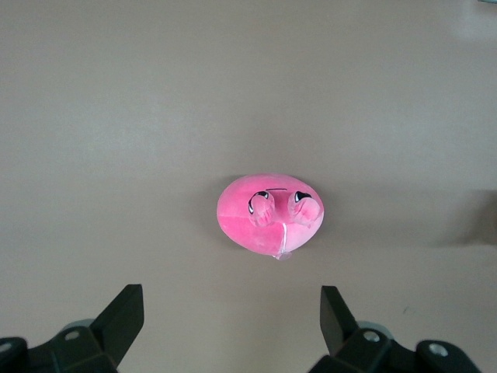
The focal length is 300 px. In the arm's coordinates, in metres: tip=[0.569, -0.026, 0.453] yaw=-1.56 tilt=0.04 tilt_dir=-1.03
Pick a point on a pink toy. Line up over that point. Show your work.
Pink toy: at (269, 212)
Spot straight below the gripper: (238, 213)
Gap right in the picture ≈ 0.046 m
Gap up in the picture ≈ 0.010 m
Picture right, in the arm's axes = (cos(yaw), sin(yaw)) = (cos(-1.56), sin(-1.56)) = (0.011, -1.000)
Picture up, in the arm's axes = (-sin(yaw), cos(yaw)) = (1.000, 0.011)
Move = gap right * picture right + gap up * picture up = 0.046 * (0.011, -1.000) + 0.010 * (1.000, 0.011) = (0.011, -0.046) m
Target = tip + move = (0.569, -0.026) + (0.011, -0.046) = (0.580, -0.072) m
Distance to move = sqrt(0.011^2 + (-0.046)^2) = 0.047 m
Lined up before moving (within 0.02 m)? 0.047 >= 0.02, so no
